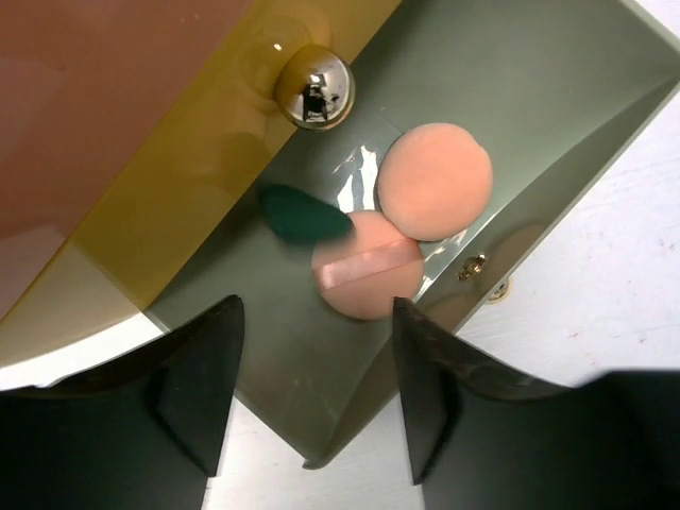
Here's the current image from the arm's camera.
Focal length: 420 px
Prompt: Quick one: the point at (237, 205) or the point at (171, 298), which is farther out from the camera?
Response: the point at (237, 205)

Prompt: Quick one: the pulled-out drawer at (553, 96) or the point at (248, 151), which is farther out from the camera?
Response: the pulled-out drawer at (553, 96)

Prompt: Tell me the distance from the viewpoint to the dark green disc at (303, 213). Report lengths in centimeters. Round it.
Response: approx. 22 centimetres

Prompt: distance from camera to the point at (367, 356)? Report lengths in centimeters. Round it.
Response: approx. 22 centimetres

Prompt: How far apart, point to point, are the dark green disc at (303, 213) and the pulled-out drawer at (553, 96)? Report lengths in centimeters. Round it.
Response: approx. 13 centimetres

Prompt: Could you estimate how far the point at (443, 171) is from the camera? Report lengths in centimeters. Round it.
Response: approx. 20 centimetres

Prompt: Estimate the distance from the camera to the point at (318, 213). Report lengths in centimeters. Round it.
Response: approx. 22 centimetres

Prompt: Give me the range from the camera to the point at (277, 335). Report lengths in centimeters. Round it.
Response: approx. 20 centimetres

